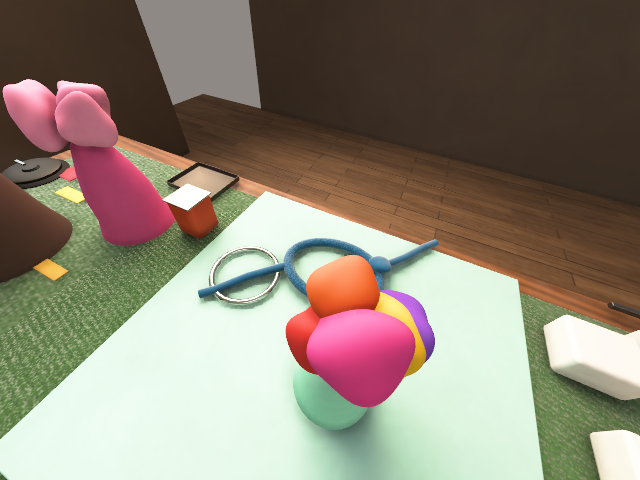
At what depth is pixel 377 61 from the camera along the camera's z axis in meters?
2.591

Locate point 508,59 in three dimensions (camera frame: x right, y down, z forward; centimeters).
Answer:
(170.9, -163.7, 217.1)

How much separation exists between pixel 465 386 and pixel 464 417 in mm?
67

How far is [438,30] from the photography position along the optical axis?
7.344ft

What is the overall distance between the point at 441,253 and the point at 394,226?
121.4cm

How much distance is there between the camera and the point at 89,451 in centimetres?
46.4

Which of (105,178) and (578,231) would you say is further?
(578,231)

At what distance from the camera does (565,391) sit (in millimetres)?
592

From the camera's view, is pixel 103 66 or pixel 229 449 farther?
pixel 103 66

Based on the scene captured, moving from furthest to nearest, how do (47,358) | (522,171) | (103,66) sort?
1. (522,171)
2. (103,66)
3. (47,358)

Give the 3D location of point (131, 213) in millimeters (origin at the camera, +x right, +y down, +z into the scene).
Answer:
(-602, -85, 765)

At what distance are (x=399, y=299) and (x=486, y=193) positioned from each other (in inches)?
107.75

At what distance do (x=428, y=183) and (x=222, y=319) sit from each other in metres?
2.480

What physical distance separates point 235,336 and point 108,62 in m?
2.350

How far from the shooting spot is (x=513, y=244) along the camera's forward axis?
198.8 centimetres

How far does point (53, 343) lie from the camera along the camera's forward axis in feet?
1.953

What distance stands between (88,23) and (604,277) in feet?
13.411

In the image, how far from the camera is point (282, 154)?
108.14 inches

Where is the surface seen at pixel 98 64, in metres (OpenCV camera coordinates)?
(-1.589, -1.259, 1.718)

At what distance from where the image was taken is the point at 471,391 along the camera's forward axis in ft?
1.877

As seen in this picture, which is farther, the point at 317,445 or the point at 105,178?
the point at 105,178

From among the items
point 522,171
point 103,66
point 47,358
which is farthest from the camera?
point 522,171

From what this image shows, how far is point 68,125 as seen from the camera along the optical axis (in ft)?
1.896
